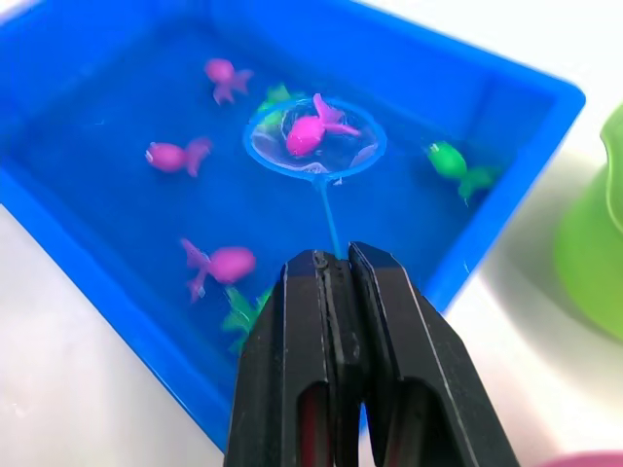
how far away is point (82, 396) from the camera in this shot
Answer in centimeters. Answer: 20.1 centimetres
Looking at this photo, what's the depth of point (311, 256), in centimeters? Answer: 8.2 centimetres
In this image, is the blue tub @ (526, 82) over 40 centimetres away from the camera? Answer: no
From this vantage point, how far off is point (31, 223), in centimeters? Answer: 15.5 centimetres
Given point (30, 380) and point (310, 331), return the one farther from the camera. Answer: point (30, 380)
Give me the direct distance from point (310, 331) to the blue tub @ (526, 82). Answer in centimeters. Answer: 18.6 centimetres
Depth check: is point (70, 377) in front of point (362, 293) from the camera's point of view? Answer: no
